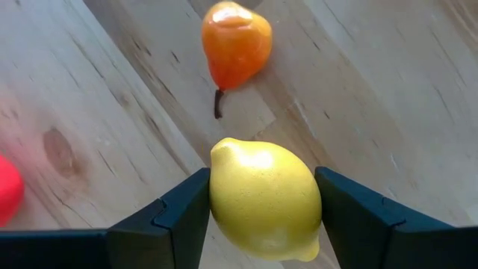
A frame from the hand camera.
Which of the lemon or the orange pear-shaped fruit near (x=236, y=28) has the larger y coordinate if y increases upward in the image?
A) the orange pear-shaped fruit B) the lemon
A) the orange pear-shaped fruit
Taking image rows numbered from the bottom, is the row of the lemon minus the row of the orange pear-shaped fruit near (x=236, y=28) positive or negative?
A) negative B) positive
A) negative
